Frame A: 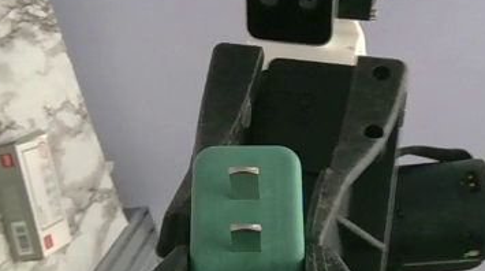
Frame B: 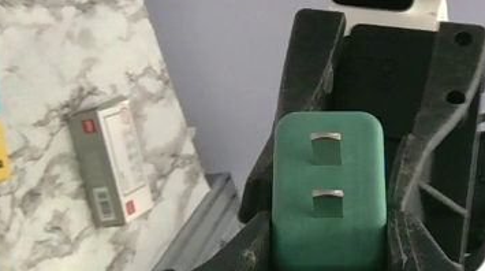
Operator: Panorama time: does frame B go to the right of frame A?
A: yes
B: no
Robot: B
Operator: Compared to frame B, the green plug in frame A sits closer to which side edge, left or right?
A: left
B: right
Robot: A
